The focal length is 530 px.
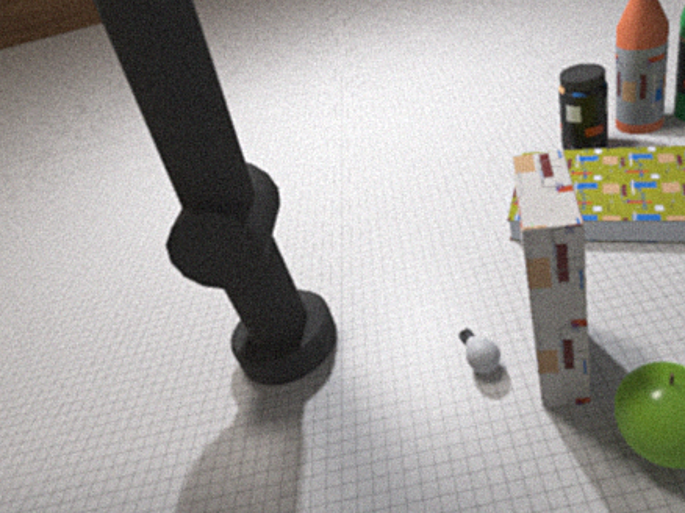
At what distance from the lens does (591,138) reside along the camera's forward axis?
0.657 m

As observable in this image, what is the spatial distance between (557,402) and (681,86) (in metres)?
0.499

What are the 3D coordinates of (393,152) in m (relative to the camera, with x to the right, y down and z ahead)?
(0.081, -0.166, 0.839)

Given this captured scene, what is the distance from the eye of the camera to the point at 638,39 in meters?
0.607

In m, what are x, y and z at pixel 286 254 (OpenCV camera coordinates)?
(-0.070, -0.004, 0.705)

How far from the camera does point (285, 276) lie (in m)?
0.507

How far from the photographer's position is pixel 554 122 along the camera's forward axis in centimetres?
77.1

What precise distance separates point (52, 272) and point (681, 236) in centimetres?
83.5

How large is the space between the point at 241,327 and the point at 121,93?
1233mm

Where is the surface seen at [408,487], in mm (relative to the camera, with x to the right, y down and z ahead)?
(52, 175, 419)

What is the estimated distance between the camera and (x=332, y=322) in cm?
55.0

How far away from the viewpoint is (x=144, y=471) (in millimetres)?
509

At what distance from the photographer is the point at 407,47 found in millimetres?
1223

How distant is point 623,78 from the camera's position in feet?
2.139

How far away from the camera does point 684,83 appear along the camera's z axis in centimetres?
64.8

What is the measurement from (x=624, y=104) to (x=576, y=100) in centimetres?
9.6
